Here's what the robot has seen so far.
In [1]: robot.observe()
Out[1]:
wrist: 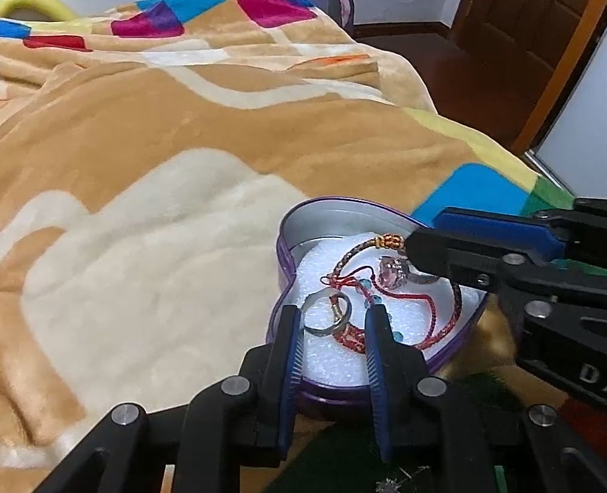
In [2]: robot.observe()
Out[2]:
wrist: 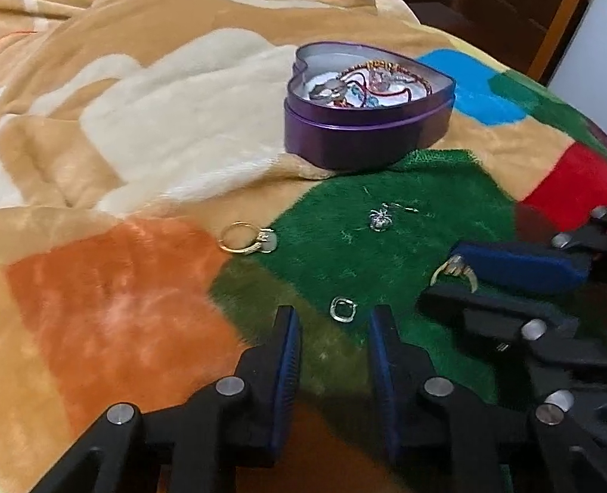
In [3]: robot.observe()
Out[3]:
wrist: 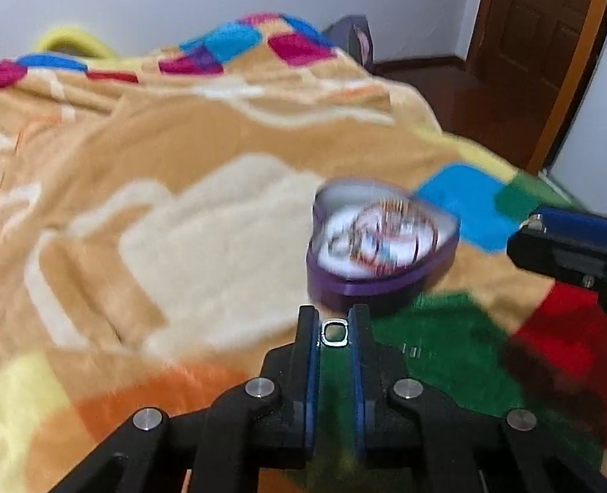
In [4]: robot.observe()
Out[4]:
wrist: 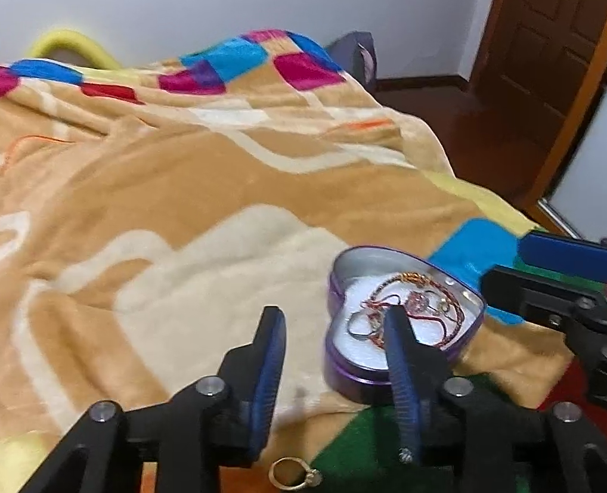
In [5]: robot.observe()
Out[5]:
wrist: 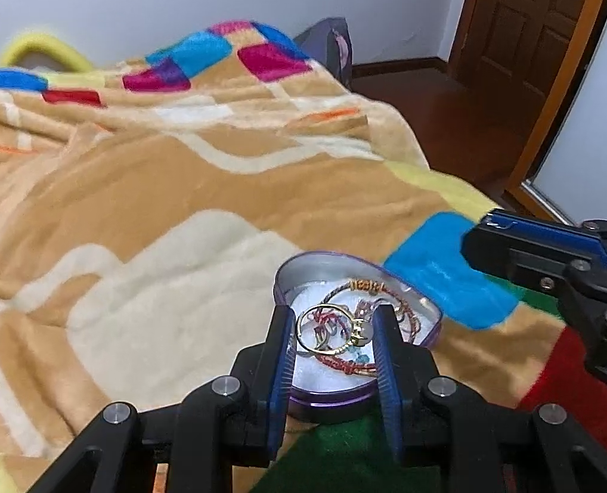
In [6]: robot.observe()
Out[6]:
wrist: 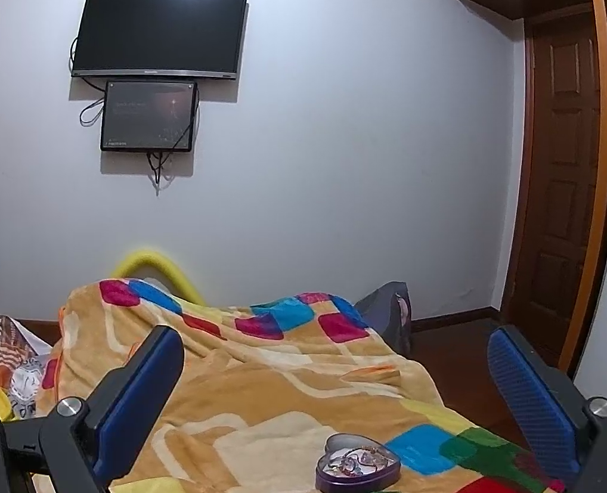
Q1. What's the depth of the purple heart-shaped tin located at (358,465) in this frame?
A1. About 39cm from the camera.

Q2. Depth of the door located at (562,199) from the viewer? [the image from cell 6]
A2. It's roughly 169cm from the lens.

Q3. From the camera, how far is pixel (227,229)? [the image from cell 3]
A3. 27cm or so.

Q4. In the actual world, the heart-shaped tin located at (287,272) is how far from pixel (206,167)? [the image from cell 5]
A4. Somewhere around 13cm.

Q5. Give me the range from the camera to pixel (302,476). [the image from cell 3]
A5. I'd estimate 15cm.

